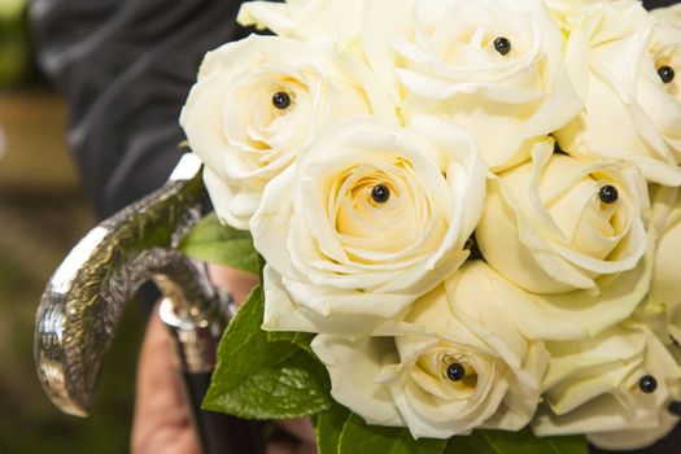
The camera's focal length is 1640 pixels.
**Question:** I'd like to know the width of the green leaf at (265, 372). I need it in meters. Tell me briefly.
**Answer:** 0.040 m wide.

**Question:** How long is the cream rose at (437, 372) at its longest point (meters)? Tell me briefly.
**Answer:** I make the cream rose at (437, 372) about 0.066 m.

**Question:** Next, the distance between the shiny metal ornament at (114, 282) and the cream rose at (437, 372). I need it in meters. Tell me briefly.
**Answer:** Estimated: 0.117 m.

